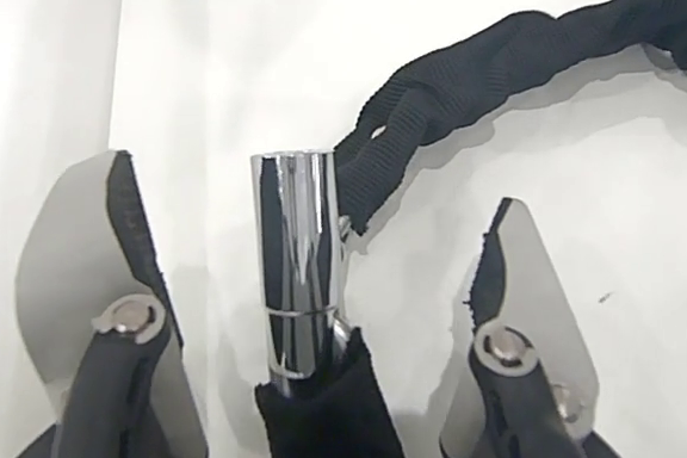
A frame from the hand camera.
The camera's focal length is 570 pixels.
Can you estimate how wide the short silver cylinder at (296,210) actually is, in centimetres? Somewhere near 1.6cm.
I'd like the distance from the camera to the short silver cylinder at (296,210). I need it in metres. That's 0.113m.
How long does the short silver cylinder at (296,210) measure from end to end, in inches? I make the short silver cylinder at (296,210) about 1.8in.
